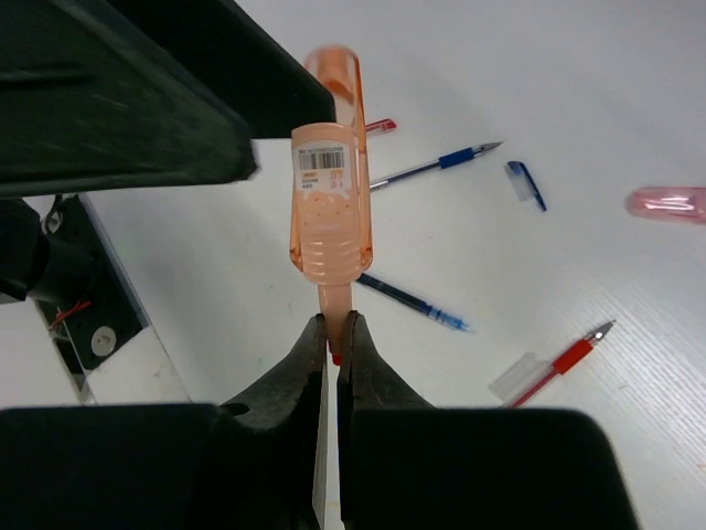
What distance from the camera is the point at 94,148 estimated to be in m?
0.087

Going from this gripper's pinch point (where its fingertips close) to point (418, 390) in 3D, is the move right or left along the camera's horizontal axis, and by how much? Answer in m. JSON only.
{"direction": "right", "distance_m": 0.054}

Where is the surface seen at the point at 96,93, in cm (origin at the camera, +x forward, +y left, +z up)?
(8.2, 4.9, 3.3)

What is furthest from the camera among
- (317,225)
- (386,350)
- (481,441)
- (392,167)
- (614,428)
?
(392,167)

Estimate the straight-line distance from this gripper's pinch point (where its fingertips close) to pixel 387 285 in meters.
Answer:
0.214

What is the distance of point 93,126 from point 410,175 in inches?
12.50

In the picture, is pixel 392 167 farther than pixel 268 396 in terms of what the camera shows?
Yes

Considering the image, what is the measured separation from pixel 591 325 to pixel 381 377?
0.275m

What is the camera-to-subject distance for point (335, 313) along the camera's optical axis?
14.0 centimetres

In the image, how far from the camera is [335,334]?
12.3cm

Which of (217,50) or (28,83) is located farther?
(217,50)

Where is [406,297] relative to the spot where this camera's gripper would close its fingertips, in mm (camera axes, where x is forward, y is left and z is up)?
(205, -47, -5)

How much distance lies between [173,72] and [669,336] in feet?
1.111

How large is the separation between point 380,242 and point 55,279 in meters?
0.304

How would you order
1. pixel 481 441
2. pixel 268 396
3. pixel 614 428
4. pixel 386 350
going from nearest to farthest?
pixel 481 441, pixel 268 396, pixel 614 428, pixel 386 350

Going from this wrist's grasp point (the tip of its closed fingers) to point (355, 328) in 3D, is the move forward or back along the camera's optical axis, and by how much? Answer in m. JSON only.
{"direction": "back", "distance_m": 0.021}

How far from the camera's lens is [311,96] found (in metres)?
0.133

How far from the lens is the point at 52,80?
0.083m

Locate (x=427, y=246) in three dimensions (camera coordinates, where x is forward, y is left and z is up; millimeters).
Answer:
(362, -60, 18)

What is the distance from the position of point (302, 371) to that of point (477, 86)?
1.195 feet

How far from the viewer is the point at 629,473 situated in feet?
0.928

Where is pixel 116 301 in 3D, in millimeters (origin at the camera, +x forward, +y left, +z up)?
(436, 241, -34)

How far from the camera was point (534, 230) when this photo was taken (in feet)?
1.115

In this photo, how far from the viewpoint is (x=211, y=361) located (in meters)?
0.394

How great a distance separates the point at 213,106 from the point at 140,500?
7.5cm

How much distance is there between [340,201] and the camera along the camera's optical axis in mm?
128

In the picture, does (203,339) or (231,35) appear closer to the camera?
(231,35)
